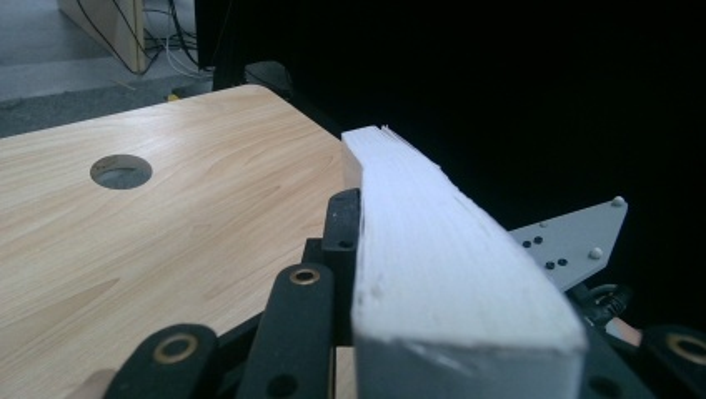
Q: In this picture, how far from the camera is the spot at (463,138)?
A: 104.9cm.
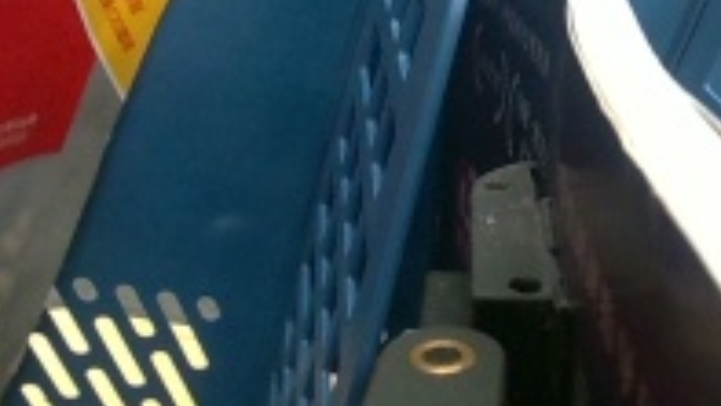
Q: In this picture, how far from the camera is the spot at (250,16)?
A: 19.2cm.
